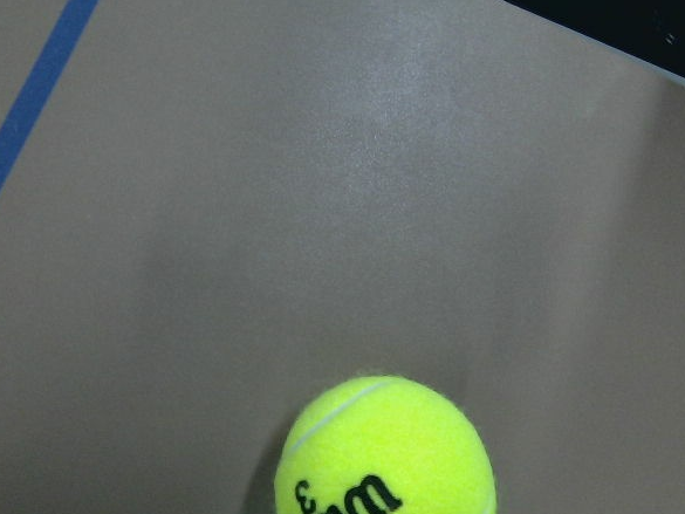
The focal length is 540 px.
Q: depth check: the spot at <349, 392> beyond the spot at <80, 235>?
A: no
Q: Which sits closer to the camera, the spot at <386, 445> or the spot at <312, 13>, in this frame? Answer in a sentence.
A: The spot at <386, 445> sits closer.
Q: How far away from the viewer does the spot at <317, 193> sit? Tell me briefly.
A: Maybe 21.4 centimetres.
